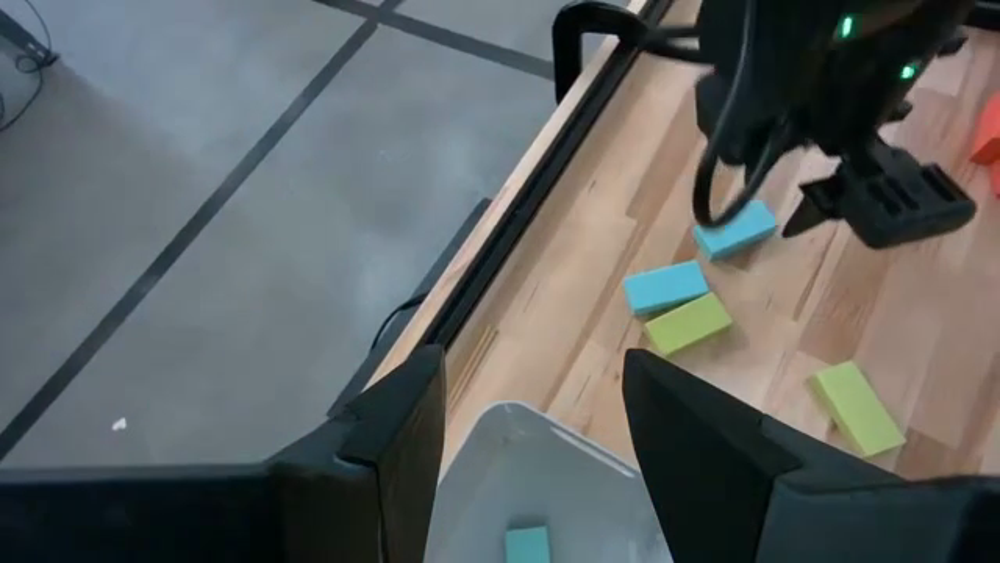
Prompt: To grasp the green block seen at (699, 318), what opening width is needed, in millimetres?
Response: About 30 mm

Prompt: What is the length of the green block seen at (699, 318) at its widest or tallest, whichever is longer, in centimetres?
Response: About 6.1 cm

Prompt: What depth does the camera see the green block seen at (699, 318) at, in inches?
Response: About 15.4 in

